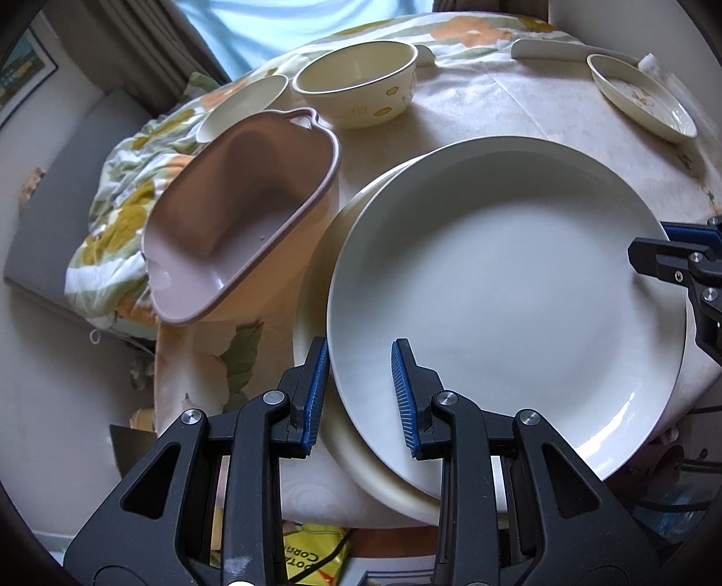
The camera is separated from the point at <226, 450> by 63 mm.
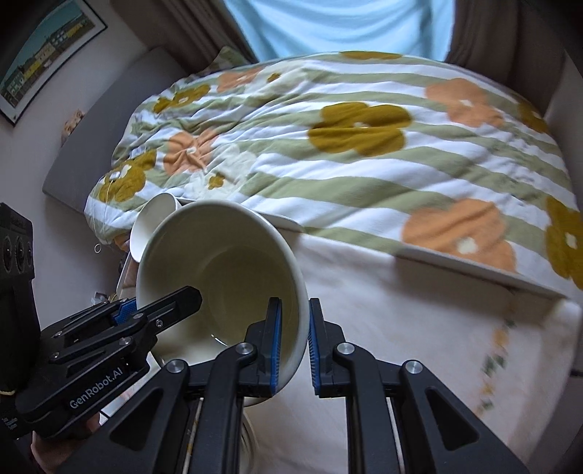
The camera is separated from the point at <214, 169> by 618 mm.
